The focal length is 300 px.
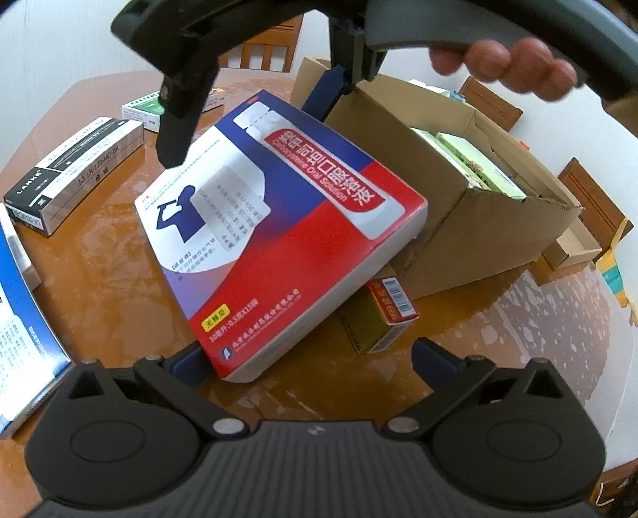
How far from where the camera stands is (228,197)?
14.8cm

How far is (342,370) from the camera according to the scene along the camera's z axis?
17.0cm

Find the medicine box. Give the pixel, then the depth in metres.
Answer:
[278,227], 0.133 metres

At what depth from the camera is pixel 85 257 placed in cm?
17.2

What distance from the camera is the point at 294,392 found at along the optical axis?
155 millimetres

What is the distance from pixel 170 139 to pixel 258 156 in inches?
1.90

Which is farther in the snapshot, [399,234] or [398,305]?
[398,305]

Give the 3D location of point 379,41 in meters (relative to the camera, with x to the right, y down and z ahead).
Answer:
(0.028, -0.099, 0.101)

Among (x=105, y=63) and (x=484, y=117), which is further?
(x=105, y=63)

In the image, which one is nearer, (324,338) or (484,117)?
(324,338)

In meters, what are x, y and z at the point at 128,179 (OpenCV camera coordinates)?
(-0.174, -0.083, 0.231)

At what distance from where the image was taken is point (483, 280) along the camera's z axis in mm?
264

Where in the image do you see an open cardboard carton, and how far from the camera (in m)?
(458,207), 0.132 m

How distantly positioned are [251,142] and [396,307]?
120 mm

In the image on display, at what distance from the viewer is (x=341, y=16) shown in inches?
4.25

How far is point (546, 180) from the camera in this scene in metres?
0.295

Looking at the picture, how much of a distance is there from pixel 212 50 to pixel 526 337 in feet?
1.050

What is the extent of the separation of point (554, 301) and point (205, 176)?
15.70 inches

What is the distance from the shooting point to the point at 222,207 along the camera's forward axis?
14.7 centimetres
